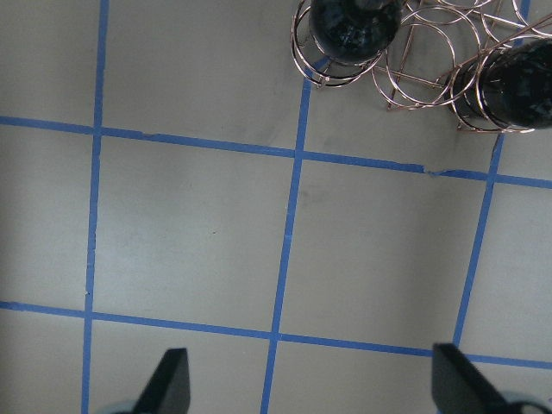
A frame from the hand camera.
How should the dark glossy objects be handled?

gently, with a firm grip

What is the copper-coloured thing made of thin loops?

a wire rack

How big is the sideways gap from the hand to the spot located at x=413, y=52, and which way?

14.4 cm to the right

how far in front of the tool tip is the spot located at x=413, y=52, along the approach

Around 32.1 cm

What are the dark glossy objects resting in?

the copper wire rack

